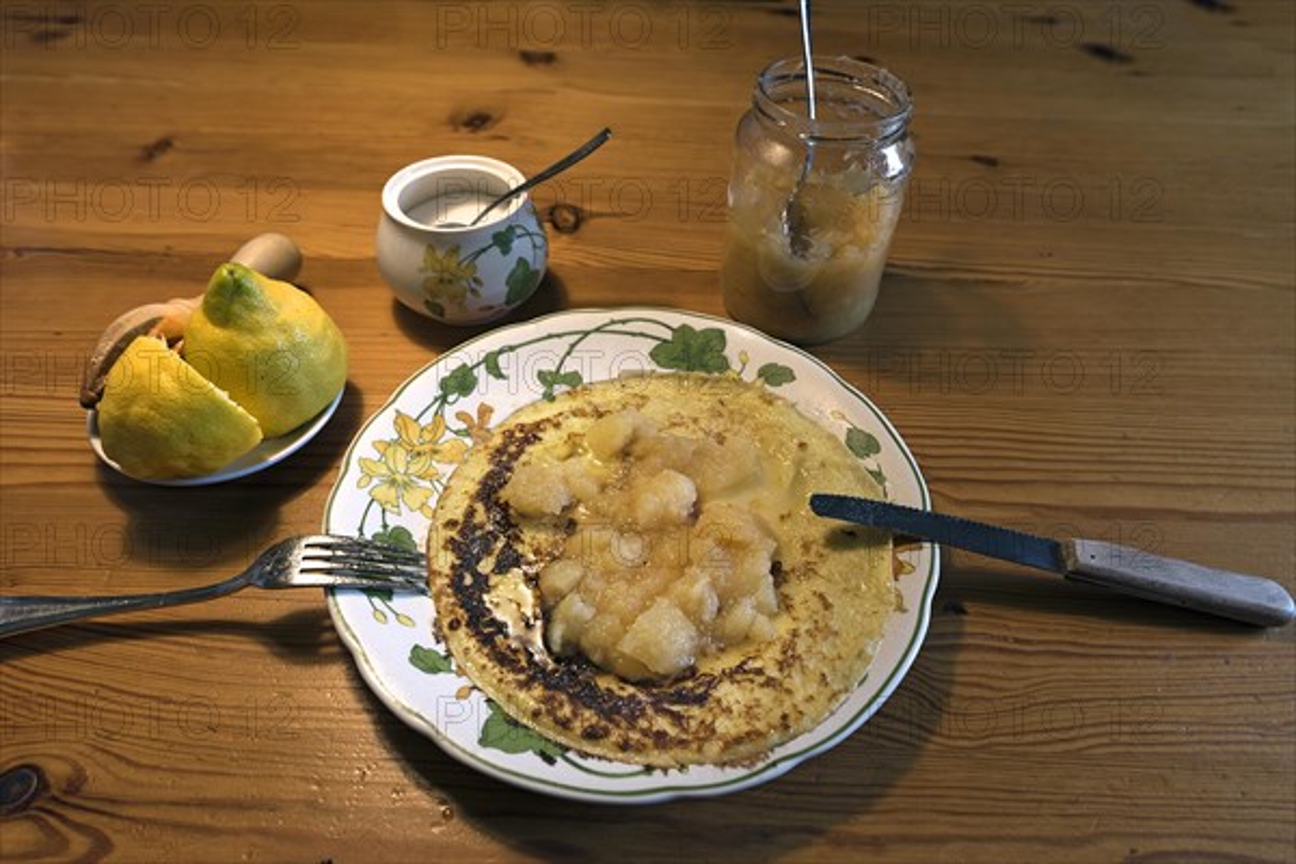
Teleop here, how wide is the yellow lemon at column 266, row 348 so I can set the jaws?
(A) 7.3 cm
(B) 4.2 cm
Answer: A
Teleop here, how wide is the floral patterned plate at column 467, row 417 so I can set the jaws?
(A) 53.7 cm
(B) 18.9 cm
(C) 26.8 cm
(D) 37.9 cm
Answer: C
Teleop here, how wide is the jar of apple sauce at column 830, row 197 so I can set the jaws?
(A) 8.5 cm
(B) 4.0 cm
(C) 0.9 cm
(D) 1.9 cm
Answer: A
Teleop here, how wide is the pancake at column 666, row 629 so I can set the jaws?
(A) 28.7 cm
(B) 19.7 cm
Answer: B
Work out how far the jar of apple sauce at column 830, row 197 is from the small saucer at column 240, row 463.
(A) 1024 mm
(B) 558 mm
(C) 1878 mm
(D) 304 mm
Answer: D
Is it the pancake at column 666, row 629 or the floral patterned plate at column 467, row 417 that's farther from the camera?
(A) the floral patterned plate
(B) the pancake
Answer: A
